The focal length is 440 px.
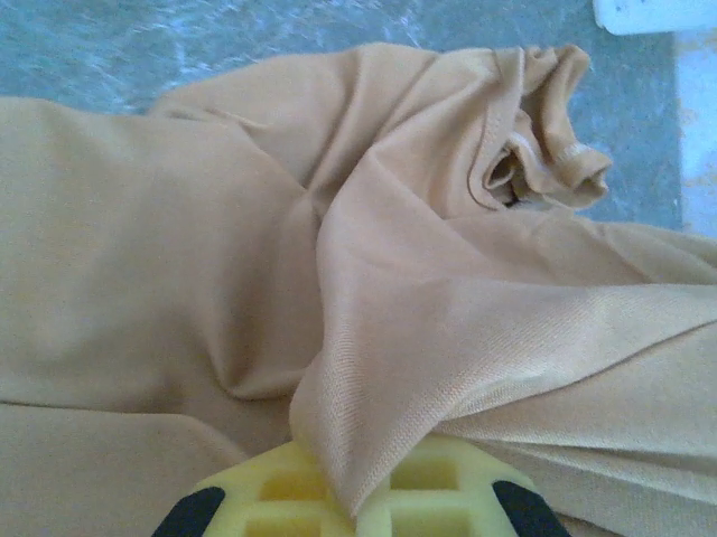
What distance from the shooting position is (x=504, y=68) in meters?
0.20

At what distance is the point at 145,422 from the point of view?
12.8 cm

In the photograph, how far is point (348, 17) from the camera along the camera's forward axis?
19.3cm

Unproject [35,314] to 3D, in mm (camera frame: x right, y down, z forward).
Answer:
(-86, 12, 118)

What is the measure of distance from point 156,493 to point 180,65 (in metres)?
0.14

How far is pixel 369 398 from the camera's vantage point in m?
0.07

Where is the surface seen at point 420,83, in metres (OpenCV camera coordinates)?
(0.030, -0.082, 0.192)

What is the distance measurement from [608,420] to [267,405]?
103 millimetres

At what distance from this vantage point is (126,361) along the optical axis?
130mm

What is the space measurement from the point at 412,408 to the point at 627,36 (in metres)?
0.42

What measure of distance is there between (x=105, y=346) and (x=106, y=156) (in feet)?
0.18

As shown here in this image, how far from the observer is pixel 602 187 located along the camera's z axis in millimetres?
231

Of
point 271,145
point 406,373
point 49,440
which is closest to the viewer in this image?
point 406,373

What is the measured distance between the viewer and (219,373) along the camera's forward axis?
0.14 meters

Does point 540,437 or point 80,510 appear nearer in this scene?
point 540,437

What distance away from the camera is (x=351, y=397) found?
0.225ft

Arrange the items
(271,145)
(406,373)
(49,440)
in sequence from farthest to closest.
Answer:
(271,145) > (49,440) > (406,373)

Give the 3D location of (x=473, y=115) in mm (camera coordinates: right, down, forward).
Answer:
(53, -68, 195)

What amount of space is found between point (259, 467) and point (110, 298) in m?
0.08

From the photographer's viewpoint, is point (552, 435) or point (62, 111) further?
point (62, 111)

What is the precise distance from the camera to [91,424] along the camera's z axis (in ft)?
0.40

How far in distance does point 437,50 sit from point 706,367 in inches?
7.67

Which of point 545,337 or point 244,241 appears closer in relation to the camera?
point 545,337
